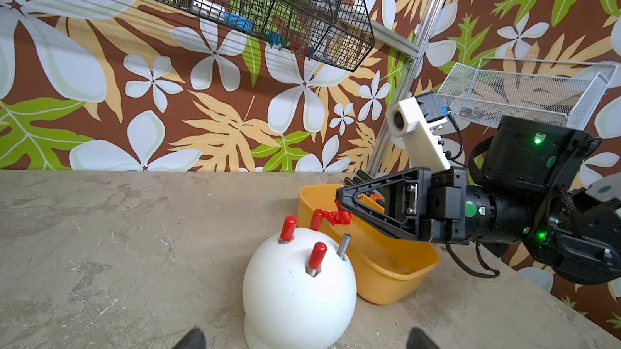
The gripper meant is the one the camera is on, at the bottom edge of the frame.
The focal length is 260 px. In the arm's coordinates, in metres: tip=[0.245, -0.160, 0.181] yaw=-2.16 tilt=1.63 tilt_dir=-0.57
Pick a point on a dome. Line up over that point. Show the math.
Dome: pixel (298, 302)
Spot straight below the gripper: below the image
Gap right in the image ≈ 0.013 m
Gap up in the image ≈ 0.100 m
Image right, in the arm's axes = (cos(yaw), sin(yaw)) = (cos(-2.16), sin(-2.16)) = (-0.556, -0.831)
Image up, in the arm's axes = (-sin(yaw), cos(yaw)) = (0.831, -0.556)
Move = gap right · image right + gap up · image up = 0.013 · (-0.556, -0.831) + 0.100 · (0.831, -0.556) = (0.076, -0.066) m
New position = tip + move = (0.245, -0.160) + (0.076, -0.066) = (0.321, -0.226) m
Distance to move = √(0.076² + (-0.066)²) = 0.101 m
Lined up before moving (within 0.02 m)? 0.101 ≥ 0.02, so no
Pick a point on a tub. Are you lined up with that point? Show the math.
Tub: pixel (393, 282)
Spot straight below the gripper: below the image
Gap right in the image ≈ 0.146 m
Gap up in the image ≈ 0.202 m
Image right, in the arm's axes = (cos(yaw), sin(yaw)) = (cos(-2.16), sin(-2.16)) = (-0.556, -0.831)
Image up, in the arm's axes = (-sin(yaw), cos(yaw)) = (0.831, -0.556)
Move = gap right · image right + gap up · image up = 0.146 · (-0.556, -0.831) + 0.202 · (0.831, -0.556) = (0.087, -0.234) m
New position = tip + move = (0.245, -0.160) + (0.087, -0.234) = (0.332, -0.394) m
Distance to move = √(0.087² + (-0.234)²) = 0.250 m
Lined up (within 0.02 m)? 0.250 ≥ 0.02, so no
